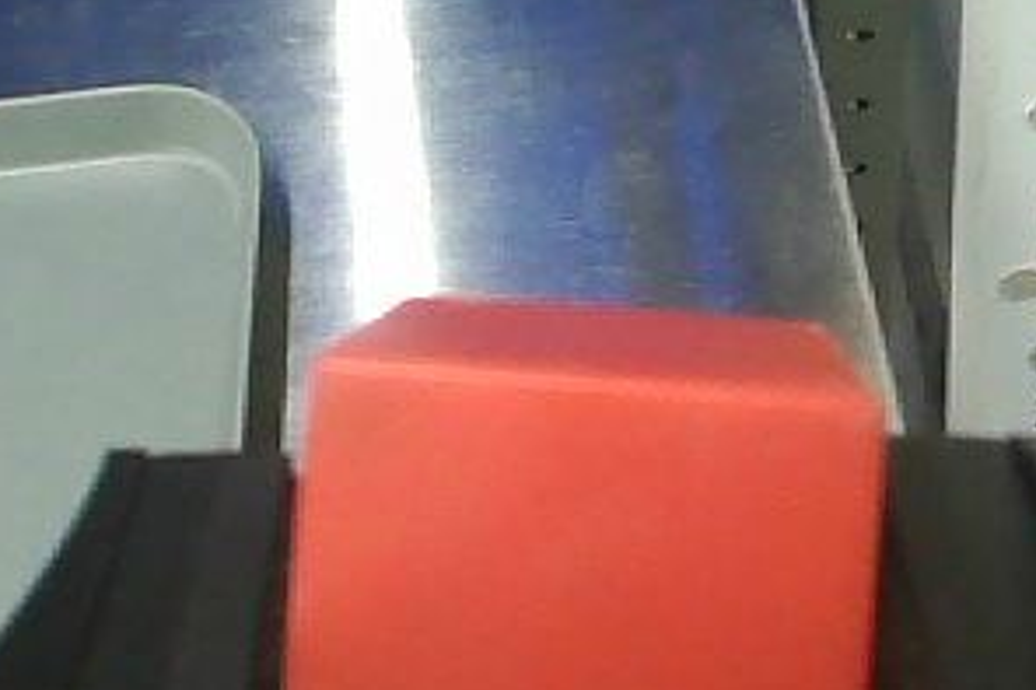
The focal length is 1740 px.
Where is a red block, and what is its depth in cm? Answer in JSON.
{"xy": [586, 527], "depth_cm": 9.6}
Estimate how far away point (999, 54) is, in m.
0.893
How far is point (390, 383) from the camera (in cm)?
9.6
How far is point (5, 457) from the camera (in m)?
0.373
